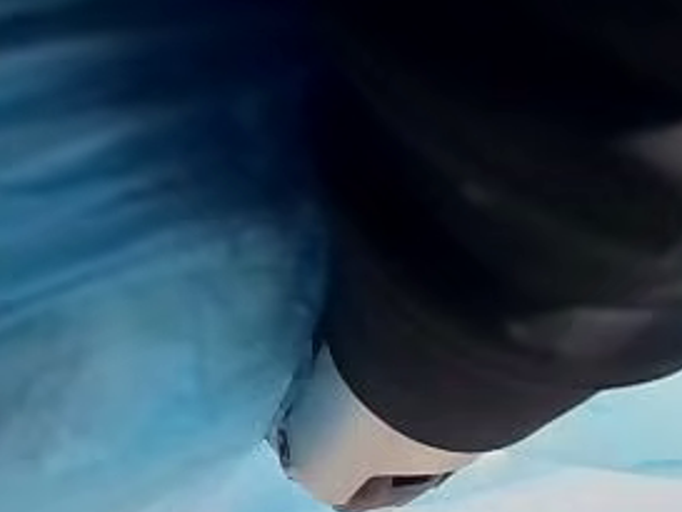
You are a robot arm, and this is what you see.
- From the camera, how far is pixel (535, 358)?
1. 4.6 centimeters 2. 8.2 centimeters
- 2
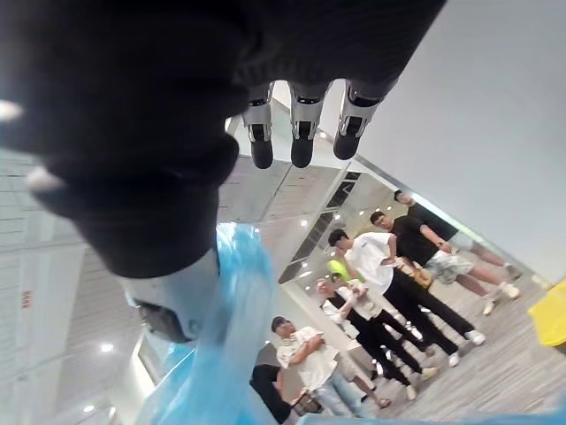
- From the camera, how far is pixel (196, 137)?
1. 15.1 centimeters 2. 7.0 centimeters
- 2
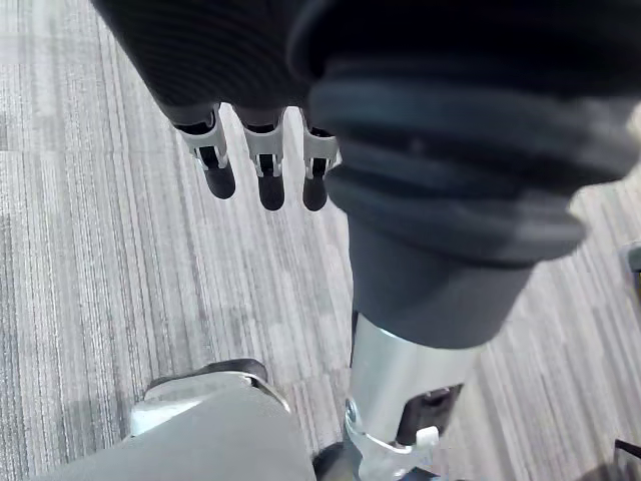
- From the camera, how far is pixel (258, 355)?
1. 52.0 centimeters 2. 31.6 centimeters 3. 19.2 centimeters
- 1
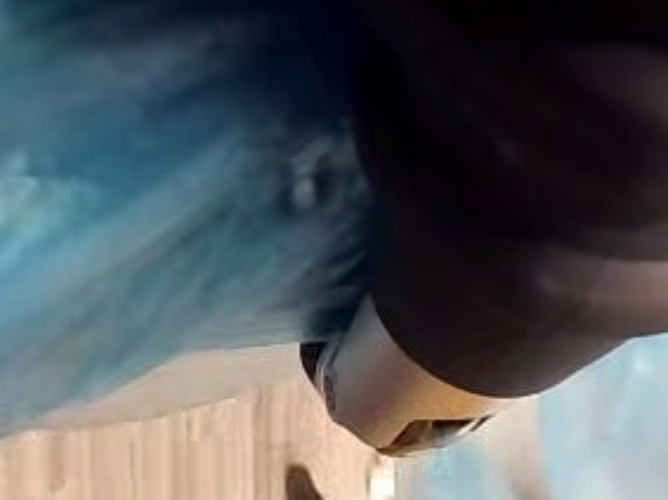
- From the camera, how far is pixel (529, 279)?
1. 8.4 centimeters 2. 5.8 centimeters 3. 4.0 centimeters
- 1
